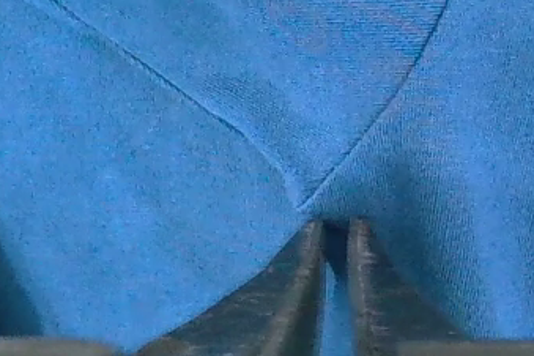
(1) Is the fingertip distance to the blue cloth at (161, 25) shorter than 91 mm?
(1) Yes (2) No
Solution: 1
